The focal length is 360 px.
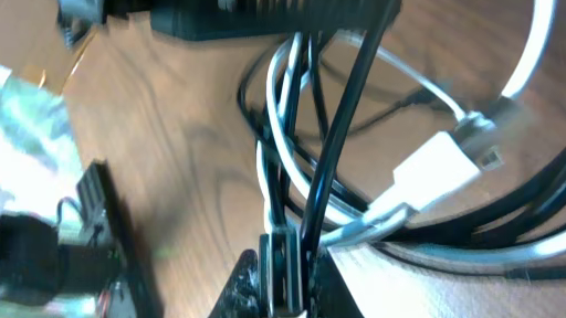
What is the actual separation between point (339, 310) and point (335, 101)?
297 millimetres

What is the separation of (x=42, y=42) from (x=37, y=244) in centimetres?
57.2

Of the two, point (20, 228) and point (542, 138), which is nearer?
point (542, 138)

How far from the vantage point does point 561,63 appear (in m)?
0.24

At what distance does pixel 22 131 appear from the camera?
85.1cm

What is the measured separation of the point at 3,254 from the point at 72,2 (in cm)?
36.4

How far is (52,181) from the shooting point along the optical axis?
3.164 ft

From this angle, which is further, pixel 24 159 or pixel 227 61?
pixel 24 159

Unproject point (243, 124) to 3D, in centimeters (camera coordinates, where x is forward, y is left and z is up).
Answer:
(41.5, 4.5, 4.0)

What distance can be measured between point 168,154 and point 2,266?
0.22m

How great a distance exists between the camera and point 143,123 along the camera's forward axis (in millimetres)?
554

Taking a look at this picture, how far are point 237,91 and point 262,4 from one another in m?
0.32

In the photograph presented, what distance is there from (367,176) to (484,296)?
11.8 centimetres

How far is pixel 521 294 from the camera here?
223 millimetres

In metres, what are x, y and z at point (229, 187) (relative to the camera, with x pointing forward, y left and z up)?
(0.401, 0.060, -0.031)

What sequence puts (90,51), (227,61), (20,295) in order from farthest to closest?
(90,51)
(227,61)
(20,295)

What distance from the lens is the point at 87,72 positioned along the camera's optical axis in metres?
0.75

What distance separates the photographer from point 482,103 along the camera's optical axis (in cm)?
26.5

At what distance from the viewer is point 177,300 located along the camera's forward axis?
1.327 feet

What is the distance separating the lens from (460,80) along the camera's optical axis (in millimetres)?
279

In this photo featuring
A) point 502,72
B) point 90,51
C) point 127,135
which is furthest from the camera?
point 90,51

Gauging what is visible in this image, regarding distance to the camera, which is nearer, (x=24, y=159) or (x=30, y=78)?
(x=30, y=78)

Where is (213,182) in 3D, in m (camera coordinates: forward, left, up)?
(0.418, 0.081, -0.028)
